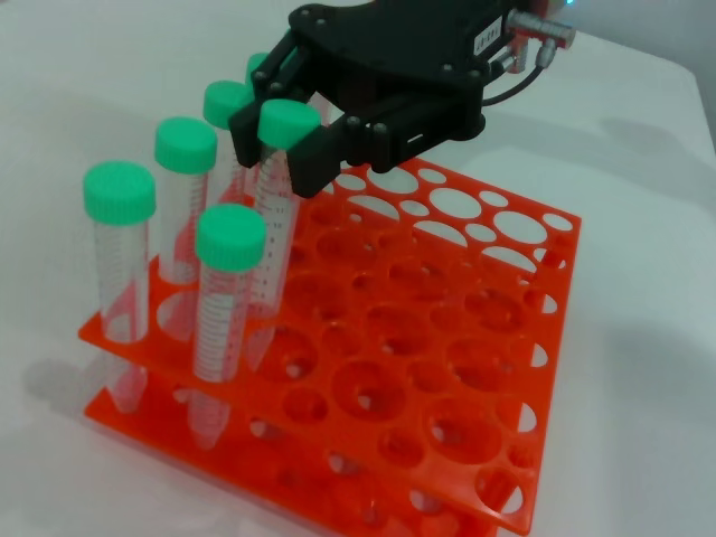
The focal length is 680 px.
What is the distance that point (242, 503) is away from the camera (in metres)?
0.263

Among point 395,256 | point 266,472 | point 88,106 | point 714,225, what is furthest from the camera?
point 714,225

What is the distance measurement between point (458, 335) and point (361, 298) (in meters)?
0.043

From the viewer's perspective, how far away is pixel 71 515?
0.803ft

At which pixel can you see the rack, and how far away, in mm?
(448,337), 277 mm

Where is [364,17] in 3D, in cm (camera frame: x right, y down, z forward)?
(0.5, -9.3, 25.1)

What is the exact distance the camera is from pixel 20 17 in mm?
507

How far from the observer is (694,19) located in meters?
0.765

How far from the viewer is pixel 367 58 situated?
23.3 cm

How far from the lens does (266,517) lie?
0.261 metres

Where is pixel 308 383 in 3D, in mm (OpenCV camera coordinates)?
(-15, 40, 245)

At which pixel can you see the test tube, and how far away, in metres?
(274, 201), 0.242 metres

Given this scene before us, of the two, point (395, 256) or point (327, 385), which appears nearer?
point (327, 385)

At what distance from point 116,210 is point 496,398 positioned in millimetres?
151

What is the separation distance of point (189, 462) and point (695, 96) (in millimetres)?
664

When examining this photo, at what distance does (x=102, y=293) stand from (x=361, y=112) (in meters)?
0.105

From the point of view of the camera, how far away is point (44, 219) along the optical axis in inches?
13.90

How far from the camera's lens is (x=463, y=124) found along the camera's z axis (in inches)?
9.28

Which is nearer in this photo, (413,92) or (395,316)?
(413,92)
